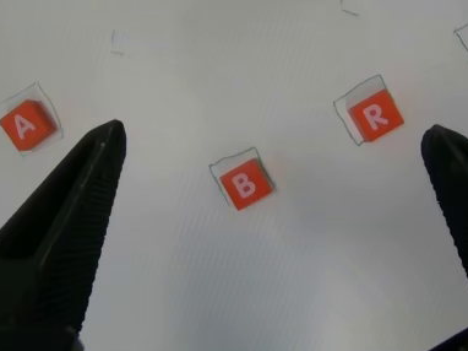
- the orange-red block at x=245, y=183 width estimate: 30 mm
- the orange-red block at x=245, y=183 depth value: 299 mm
